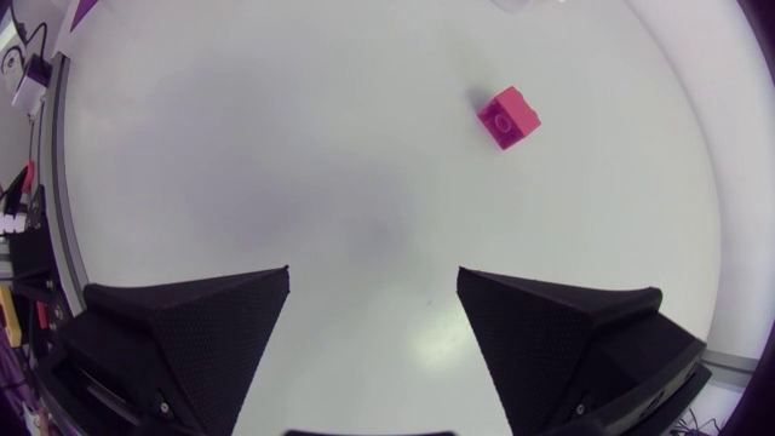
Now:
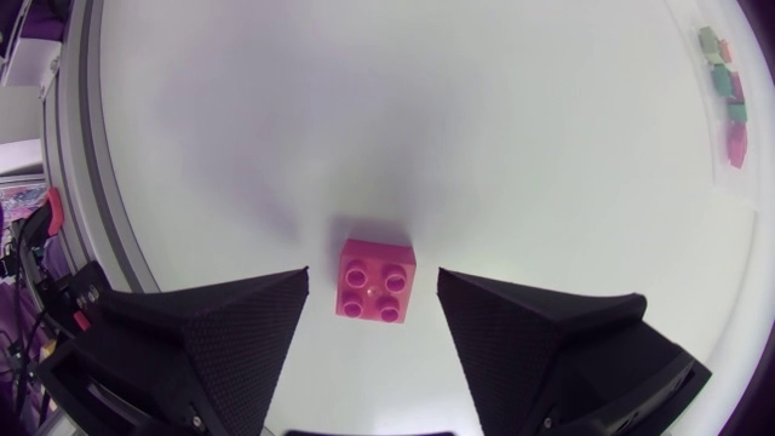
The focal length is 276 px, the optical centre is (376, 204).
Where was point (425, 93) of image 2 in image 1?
[175, 54]
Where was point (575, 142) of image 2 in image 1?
[251, 34]
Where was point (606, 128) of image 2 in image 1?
[279, 17]
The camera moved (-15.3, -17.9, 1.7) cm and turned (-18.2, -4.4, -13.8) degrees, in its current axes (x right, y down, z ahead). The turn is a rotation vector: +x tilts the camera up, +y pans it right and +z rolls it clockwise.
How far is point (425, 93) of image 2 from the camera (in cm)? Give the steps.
Same point in image 1: (175, 54)
Lens distortion: too large to triangulate
Depth ≈ 11.4 cm
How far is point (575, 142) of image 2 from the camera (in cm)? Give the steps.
Same point in image 1: (251, 34)
Lens distortion: too large to triangulate
Depth ≈ 11.4 cm
